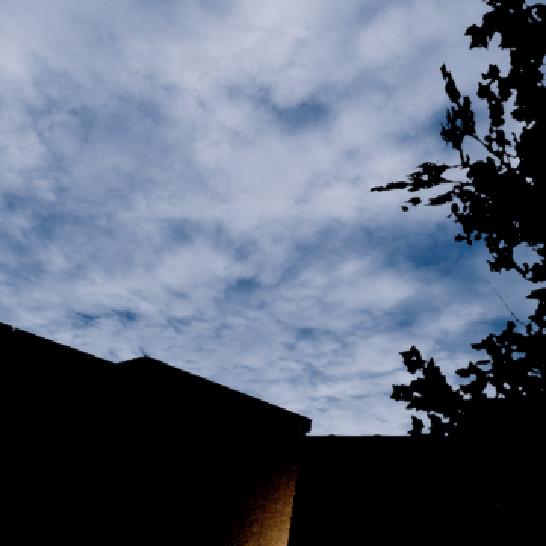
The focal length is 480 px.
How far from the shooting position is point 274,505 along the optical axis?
21170mm

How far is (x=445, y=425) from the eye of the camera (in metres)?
2.78

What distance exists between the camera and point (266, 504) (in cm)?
2091

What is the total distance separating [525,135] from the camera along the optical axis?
368cm

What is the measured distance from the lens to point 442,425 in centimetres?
279

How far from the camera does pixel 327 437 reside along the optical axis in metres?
43.7

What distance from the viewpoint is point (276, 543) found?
814 inches

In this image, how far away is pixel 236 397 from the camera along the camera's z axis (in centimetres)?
2096
